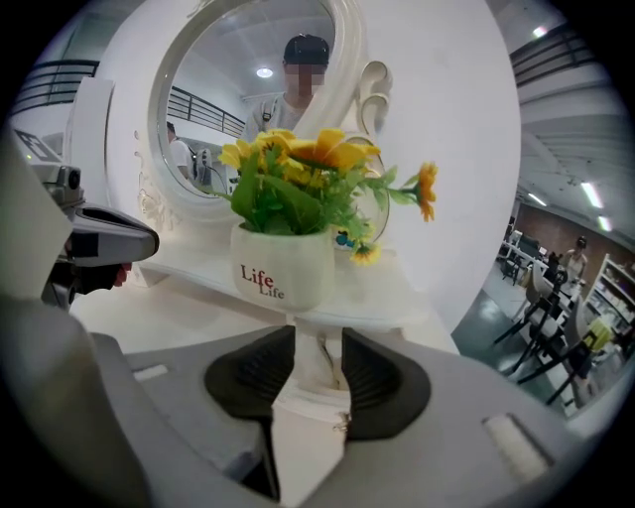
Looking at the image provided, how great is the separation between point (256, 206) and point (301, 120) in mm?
164

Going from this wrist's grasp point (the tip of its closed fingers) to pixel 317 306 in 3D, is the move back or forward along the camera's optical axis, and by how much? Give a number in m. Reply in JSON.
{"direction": "forward", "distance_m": 0.044}

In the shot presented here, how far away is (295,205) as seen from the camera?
0.378 feet

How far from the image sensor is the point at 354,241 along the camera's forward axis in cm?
15.8

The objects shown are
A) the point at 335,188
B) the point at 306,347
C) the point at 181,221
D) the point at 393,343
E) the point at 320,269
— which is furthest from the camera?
the point at 181,221

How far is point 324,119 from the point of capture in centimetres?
16.5

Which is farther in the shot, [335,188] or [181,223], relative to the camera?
[181,223]

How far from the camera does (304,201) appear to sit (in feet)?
0.361

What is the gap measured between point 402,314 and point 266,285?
15.1cm

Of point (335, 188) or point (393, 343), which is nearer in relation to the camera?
point (393, 343)

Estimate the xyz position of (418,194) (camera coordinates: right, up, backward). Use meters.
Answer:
(0.058, 0.035, -0.075)

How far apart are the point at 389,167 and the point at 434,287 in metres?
0.269

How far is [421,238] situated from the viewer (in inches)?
9.30

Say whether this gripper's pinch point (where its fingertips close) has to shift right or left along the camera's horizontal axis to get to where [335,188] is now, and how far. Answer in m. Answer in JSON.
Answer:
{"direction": "right", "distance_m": 0.020}

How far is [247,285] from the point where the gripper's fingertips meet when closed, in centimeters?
7.9

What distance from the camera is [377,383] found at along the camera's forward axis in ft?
0.192

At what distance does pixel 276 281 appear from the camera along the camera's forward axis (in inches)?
5.13

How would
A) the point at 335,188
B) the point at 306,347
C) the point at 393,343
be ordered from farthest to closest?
the point at 306,347 → the point at 335,188 → the point at 393,343

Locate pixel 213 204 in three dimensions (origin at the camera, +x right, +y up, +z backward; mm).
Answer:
(-199, 94, -240)

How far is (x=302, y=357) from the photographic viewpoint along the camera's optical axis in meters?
0.185

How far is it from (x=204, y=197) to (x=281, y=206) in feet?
0.864

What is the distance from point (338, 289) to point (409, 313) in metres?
0.090

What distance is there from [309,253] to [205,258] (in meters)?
0.225

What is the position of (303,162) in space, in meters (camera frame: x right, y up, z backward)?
(-0.012, 0.067, -0.098)

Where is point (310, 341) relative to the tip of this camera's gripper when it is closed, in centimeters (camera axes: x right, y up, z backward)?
(-0.7, -7.7, -9.8)

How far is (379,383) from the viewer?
0.057 metres

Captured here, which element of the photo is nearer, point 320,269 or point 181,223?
point 320,269
